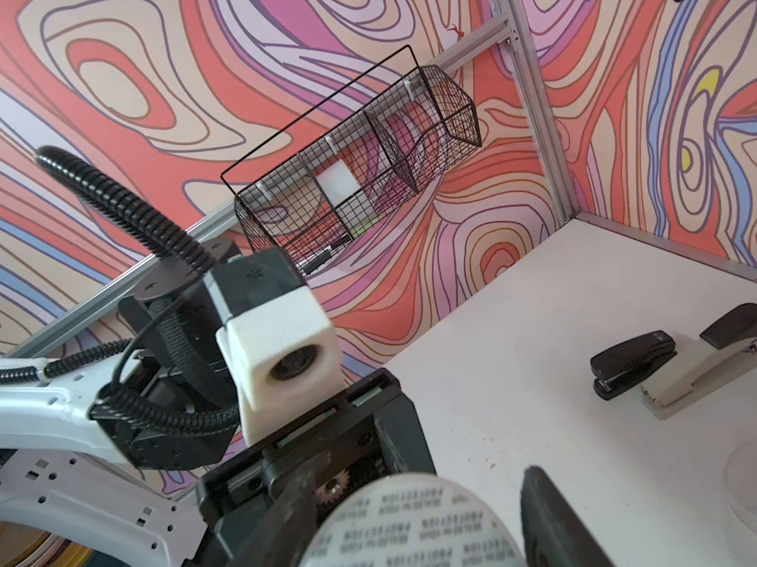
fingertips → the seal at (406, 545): 16 mm
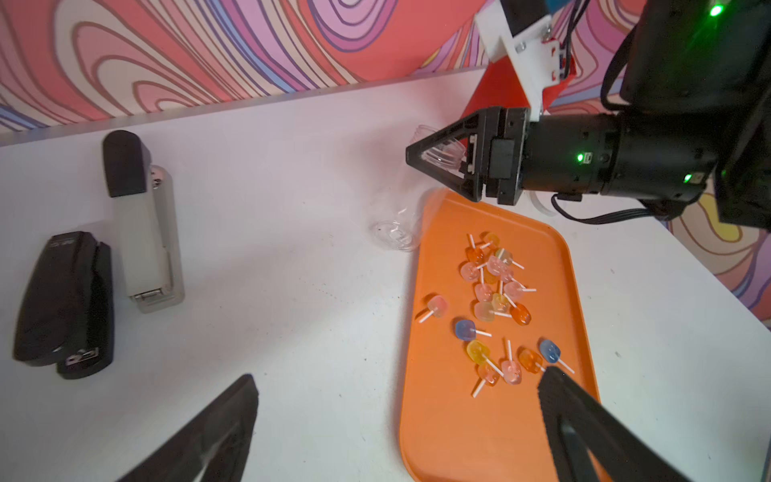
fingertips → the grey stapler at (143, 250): 236 mm
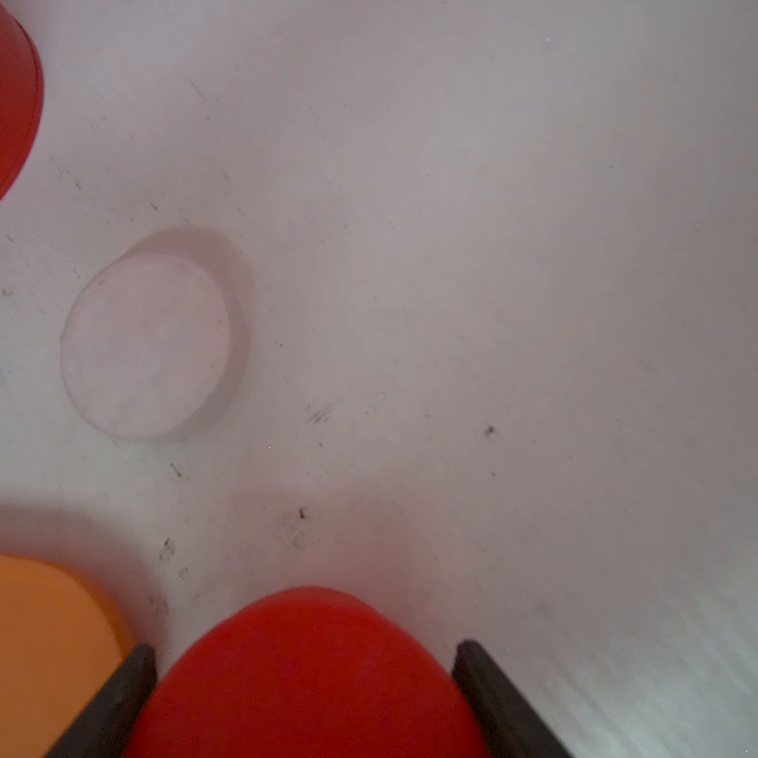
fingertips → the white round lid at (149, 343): 93 mm
